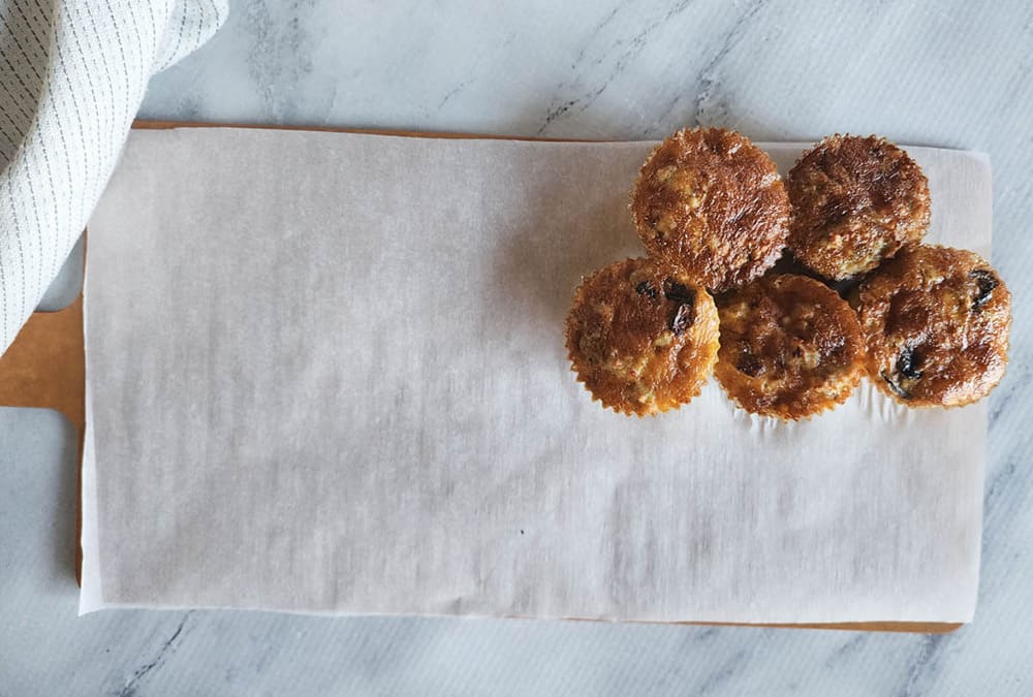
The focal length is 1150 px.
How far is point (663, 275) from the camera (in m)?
0.466
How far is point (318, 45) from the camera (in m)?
0.523
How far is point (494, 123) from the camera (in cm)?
52.4
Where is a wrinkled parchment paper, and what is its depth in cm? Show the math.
Location: (466, 407)
Edge pixels: (88, 326), (980, 512)
Apparent size = sqrt((980 - 88)**2 + (512 - 326)**2) = 911 px
Physical size ~ 41.0 cm
Distance = focal length * physical size / apparent size = 1150 * 41.0 / 911 = 51.8 cm
